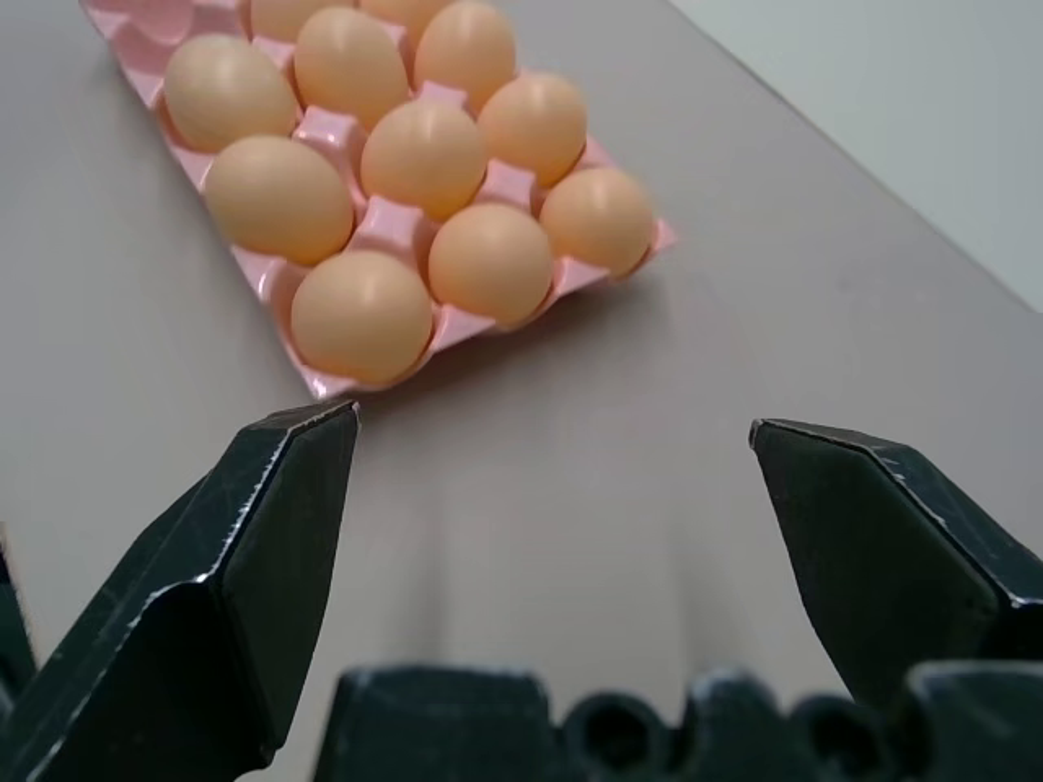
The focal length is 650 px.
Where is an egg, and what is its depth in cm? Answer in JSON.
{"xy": [277, 199], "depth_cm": 18.9}
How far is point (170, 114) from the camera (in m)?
0.214
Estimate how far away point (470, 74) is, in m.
0.246
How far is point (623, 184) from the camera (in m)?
0.216
